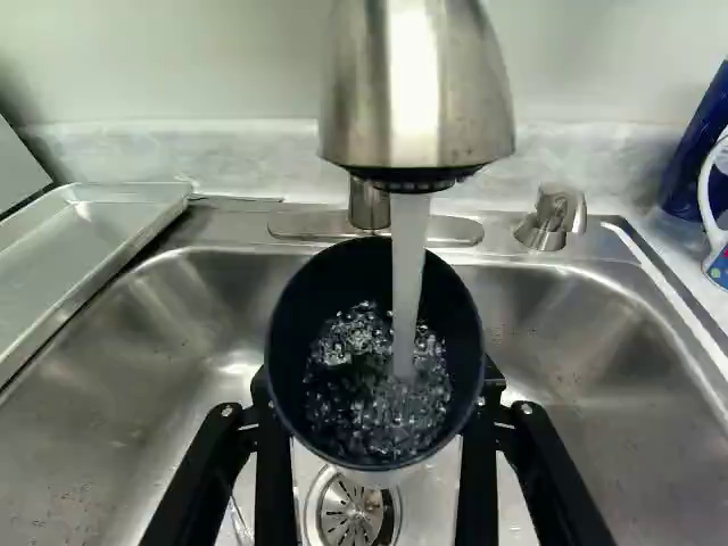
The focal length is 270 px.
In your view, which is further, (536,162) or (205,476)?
(536,162)

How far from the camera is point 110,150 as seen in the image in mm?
378

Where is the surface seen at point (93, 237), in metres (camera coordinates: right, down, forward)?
(-0.363, -0.061, 0.344)

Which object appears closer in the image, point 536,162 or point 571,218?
point 571,218

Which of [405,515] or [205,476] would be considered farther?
[405,515]

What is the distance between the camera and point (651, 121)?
309 millimetres

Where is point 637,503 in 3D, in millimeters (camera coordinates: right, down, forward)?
(230, 192, 226)

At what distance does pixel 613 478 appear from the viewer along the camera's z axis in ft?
0.842

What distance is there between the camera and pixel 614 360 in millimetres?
265

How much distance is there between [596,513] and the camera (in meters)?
0.080

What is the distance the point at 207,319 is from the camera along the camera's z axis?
0.374 metres

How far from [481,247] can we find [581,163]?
6.69 inches

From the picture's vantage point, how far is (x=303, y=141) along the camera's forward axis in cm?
34.6

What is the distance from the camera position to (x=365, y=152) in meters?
0.061

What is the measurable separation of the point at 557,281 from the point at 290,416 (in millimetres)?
290

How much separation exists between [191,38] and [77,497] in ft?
1.635

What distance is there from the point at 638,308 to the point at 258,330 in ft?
1.452
